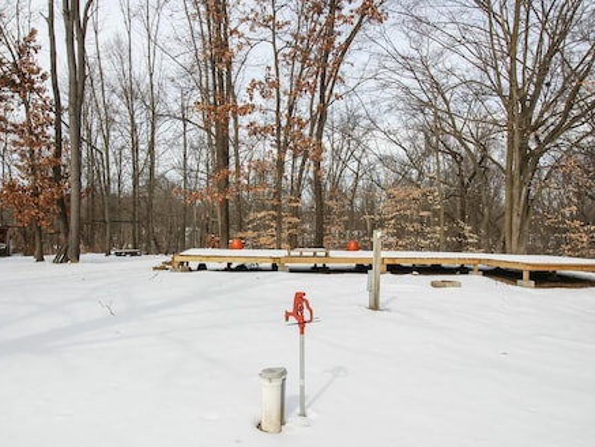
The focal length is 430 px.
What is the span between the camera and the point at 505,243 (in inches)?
512

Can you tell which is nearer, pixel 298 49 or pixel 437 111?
pixel 298 49

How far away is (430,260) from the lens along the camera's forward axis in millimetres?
8645

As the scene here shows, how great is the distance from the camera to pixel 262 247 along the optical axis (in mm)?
19875

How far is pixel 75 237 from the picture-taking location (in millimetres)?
10928

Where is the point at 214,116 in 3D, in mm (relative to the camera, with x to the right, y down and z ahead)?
(-2256, -2888, 11735)

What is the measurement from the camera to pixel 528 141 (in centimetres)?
1350

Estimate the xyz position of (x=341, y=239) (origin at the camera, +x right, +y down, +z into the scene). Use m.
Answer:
(2.49, 0.92, 24.71)

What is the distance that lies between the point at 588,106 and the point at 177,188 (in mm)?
11957

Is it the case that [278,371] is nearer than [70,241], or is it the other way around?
[278,371]

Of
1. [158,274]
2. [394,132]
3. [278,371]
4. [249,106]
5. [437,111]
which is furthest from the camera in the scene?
[394,132]

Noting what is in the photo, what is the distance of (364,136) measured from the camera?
22198 millimetres

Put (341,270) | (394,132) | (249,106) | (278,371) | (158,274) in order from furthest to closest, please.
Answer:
1. (394,132)
2. (249,106)
3. (341,270)
4. (158,274)
5. (278,371)

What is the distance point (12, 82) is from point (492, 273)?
12.8 metres

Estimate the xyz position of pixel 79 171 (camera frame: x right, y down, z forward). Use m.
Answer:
(-5.59, -1.34, 11.01)

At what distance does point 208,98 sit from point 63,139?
465 cm

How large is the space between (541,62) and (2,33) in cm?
1502

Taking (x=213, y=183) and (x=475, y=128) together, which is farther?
(x=475, y=128)

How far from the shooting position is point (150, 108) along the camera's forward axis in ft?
65.3

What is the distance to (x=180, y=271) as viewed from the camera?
28.4 feet

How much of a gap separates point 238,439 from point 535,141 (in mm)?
14091

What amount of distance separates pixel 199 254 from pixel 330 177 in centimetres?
1691

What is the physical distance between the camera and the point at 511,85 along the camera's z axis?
1274 cm
